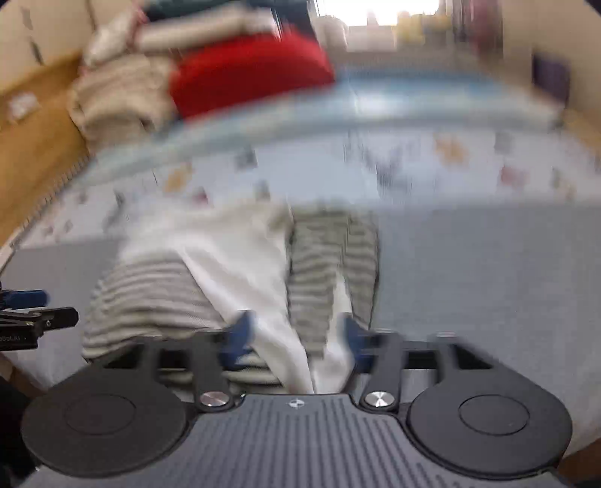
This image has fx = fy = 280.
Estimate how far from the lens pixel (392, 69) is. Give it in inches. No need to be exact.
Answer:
Roughly 40 inches.
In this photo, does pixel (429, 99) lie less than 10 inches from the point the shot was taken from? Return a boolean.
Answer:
False
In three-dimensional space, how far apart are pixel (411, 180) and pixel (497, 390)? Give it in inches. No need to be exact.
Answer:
Roughly 19 inches.
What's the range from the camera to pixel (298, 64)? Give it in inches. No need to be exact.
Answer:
Roughly 31 inches.
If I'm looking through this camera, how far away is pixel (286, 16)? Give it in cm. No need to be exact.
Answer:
Roughly 83 centimetres.
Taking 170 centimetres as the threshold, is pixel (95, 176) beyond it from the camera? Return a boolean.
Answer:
False
